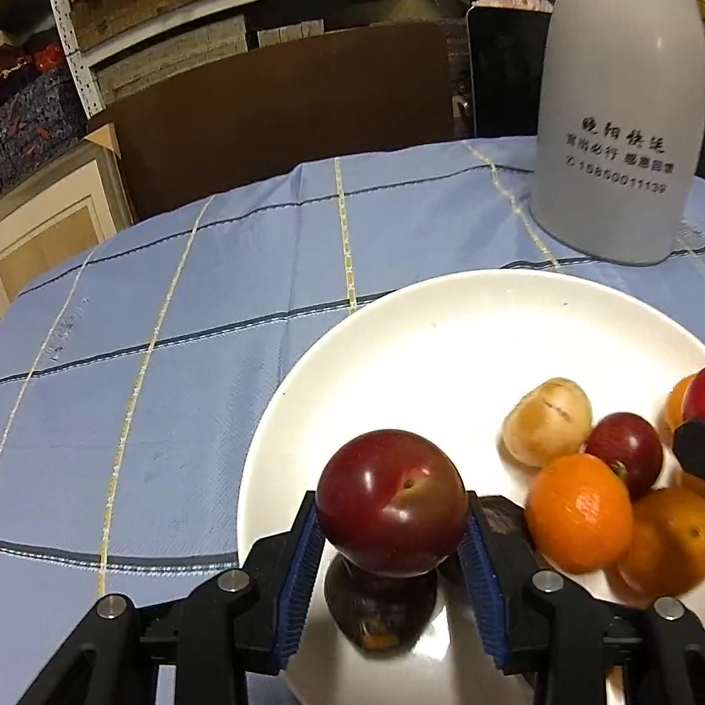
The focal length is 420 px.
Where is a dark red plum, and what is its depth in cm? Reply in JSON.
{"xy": [393, 502], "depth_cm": 9.4}
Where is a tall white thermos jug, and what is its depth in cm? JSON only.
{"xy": [621, 107], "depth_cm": 19.0}
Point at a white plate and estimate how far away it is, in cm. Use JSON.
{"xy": [449, 343], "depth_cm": 22.6}
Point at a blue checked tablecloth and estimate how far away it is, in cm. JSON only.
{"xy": [126, 390], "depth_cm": 25.2}
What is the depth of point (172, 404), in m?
0.239
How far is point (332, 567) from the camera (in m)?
0.147
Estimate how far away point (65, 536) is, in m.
0.187
